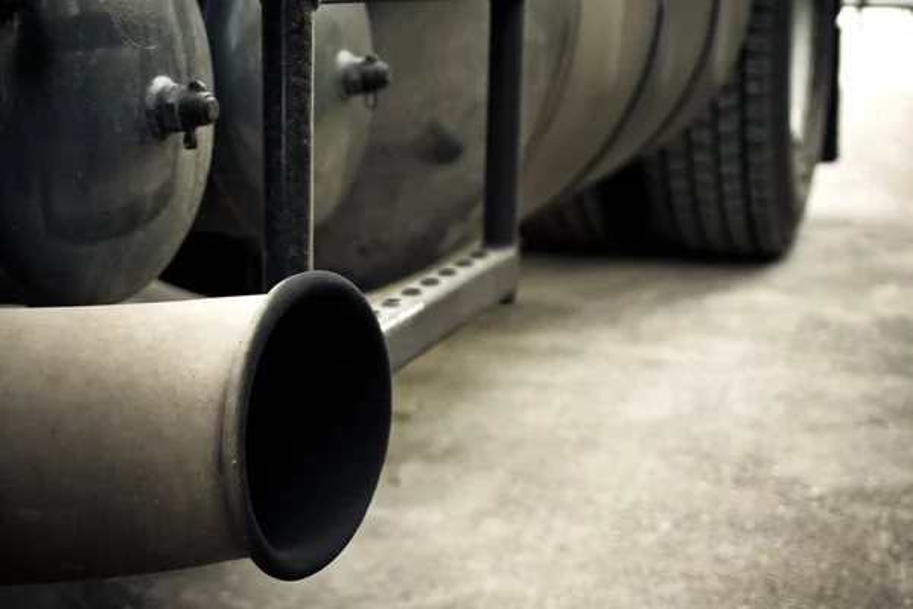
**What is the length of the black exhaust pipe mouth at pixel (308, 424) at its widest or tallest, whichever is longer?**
17 cm.

